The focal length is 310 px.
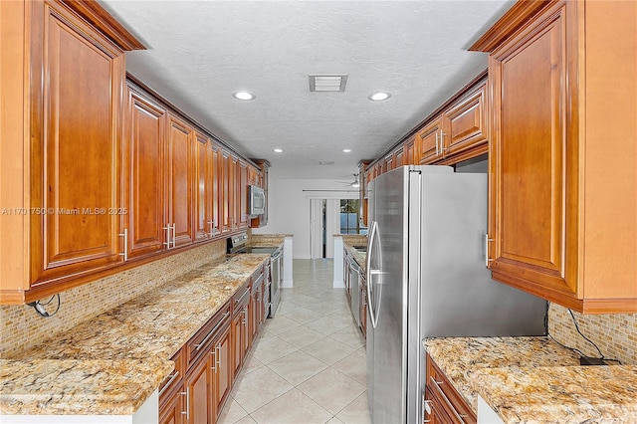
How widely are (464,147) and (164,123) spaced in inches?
73.7

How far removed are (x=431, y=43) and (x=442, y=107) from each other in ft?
2.76

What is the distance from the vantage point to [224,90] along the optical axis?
6.66ft

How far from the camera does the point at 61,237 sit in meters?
1.10

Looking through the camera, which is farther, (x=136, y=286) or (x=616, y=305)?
(x=136, y=286)

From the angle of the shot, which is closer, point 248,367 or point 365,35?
point 365,35

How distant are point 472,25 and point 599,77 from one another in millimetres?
553

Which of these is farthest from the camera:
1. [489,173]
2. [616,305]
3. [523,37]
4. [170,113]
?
[170,113]

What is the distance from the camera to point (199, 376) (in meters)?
1.76

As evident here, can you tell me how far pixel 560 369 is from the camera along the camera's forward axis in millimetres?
1111

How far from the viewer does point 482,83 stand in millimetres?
1674

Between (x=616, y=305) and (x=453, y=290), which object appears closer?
(x=616, y=305)

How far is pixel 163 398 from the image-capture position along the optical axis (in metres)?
1.35

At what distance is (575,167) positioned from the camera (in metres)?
0.98

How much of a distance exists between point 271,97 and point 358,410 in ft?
8.01

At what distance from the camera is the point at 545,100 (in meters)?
1.10

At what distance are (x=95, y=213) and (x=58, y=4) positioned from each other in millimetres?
767

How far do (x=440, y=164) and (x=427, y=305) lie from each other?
44.4 inches

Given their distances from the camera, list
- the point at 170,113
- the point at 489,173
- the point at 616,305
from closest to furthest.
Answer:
the point at 616,305 → the point at 489,173 → the point at 170,113

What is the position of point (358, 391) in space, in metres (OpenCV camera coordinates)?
(0.34, 1.53, 2.61)

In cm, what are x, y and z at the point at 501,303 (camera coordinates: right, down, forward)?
(94, 47, 158)

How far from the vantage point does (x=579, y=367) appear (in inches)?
44.1

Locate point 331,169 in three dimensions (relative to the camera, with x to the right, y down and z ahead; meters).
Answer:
(0.28, -0.89, 6.45)
